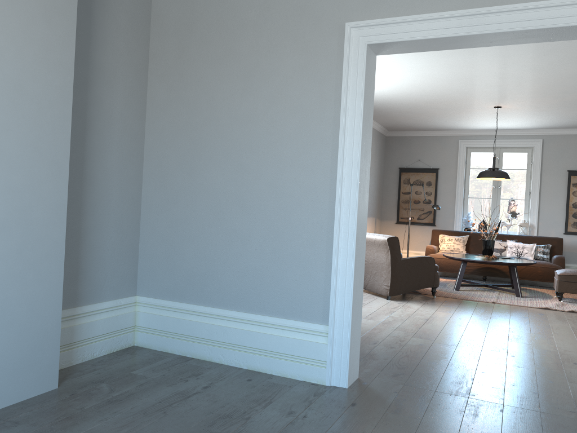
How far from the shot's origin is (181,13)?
3577mm

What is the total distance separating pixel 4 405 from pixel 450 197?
8.64 m

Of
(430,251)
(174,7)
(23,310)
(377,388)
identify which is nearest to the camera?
(23,310)

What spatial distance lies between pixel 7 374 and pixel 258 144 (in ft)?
6.29

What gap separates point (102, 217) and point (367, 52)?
79.5 inches

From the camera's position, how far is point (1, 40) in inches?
93.0

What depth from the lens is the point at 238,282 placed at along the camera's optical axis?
11.0 feet

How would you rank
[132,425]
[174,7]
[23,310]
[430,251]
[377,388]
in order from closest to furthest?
[132,425] → [23,310] → [377,388] → [174,7] → [430,251]

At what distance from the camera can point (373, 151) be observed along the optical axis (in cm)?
946

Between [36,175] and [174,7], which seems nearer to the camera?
[36,175]

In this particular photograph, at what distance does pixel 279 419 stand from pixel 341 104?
1806mm

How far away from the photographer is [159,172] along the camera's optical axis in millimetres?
3638

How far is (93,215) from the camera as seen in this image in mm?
3287

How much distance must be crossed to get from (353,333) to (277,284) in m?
0.57

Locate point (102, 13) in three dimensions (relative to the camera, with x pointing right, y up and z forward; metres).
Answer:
(-1.21, 1.31, 3.27)

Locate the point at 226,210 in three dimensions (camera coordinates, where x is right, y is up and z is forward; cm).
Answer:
(-42, 2, 340)

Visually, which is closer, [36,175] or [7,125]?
[7,125]

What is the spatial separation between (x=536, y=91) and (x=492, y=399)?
4787 mm

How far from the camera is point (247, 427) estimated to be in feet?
7.87

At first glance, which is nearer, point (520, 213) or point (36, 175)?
point (36, 175)

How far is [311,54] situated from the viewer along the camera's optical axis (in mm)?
3153

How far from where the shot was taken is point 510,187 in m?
9.31

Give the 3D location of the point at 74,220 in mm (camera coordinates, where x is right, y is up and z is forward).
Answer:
(-1349, -44, 3153)
